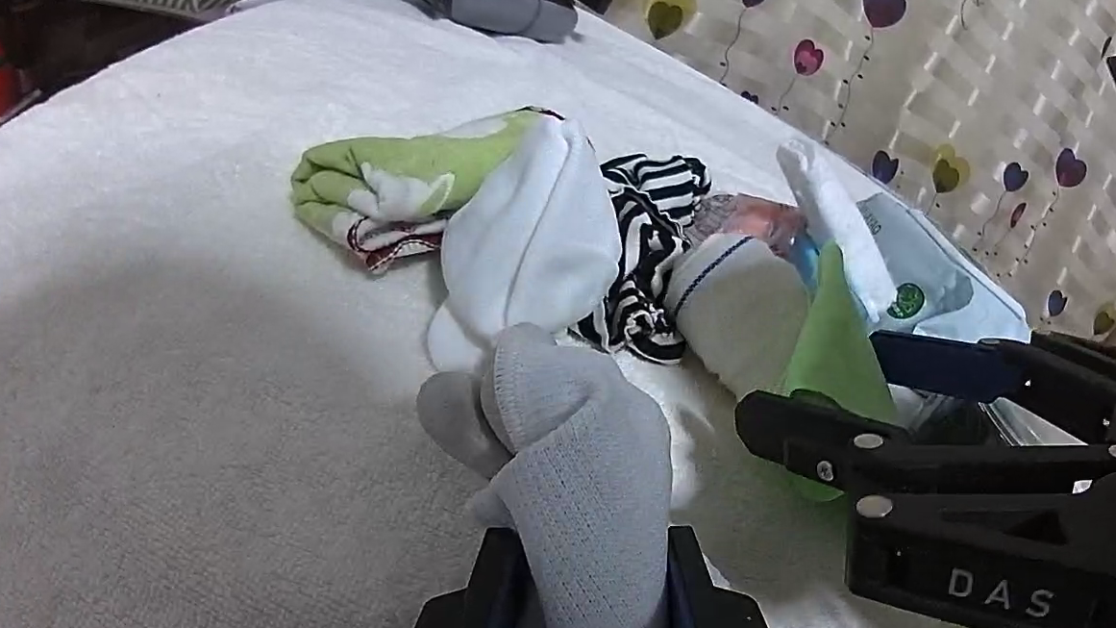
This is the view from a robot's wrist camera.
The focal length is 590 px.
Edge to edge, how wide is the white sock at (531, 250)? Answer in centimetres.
I'd put it at 4.8 centimetres.

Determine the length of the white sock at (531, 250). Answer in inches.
Roughly 2.8 inches.

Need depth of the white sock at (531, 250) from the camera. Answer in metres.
0.152 metres from the camera.

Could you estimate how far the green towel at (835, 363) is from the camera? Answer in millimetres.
168 millimetres, roughly.

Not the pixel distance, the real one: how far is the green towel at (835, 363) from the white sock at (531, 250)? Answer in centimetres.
approx 9.5 centimetres

